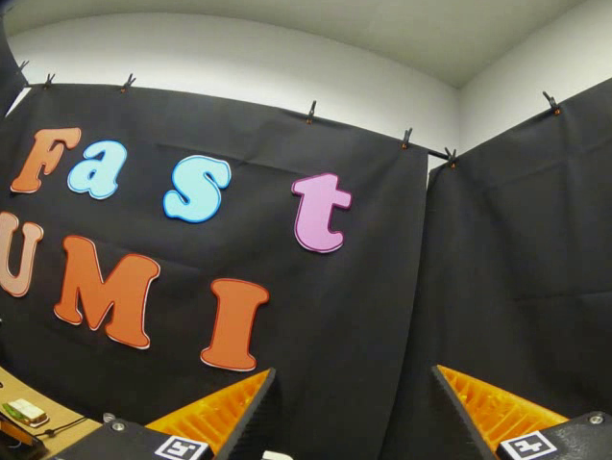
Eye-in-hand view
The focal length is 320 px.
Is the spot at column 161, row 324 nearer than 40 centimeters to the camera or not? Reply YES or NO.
NO
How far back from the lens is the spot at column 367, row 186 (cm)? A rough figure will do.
111
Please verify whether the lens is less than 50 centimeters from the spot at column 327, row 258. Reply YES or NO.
NO
